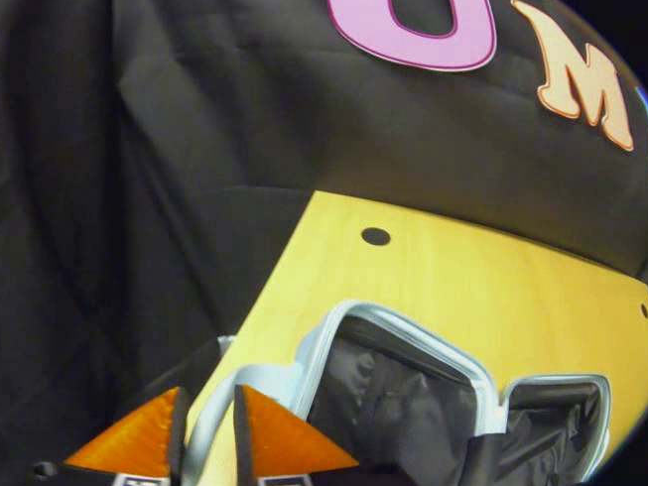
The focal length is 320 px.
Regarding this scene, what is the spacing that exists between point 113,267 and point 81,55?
48.1 cm

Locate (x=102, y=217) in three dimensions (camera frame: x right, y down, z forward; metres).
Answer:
(-0.390, -0.060, 0.467)

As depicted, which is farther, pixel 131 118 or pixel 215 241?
pixel 215 241

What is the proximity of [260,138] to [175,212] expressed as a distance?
10.63 inches

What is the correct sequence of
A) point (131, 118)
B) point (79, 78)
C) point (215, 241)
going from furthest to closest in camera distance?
point (215, 241) → point (131, 118) → point (79, 78)

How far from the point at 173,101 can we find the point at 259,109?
0.562 ft

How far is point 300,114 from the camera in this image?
545mm

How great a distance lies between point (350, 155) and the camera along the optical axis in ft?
1.943

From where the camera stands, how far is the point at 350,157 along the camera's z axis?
0.595m

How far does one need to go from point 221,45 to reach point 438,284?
587 millimetres

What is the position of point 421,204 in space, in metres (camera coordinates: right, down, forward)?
(0.207, -0.089, 0.639)

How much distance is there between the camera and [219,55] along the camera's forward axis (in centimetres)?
46.8

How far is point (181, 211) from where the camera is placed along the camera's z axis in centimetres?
65.1

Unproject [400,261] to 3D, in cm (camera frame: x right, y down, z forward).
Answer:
(13.0, 3.2, 52.2)

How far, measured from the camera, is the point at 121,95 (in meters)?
0.467

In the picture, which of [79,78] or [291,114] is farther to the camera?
[291,114]

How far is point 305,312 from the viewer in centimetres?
41.3

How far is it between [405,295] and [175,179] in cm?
51.4

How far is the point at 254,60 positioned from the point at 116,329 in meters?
0.679

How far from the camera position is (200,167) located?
60.4 centimetres

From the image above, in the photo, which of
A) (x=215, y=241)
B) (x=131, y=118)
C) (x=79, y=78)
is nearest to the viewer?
(x=79, y=78)

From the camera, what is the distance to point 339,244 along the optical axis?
54.1cm

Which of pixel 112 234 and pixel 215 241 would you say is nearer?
pixel 112 234
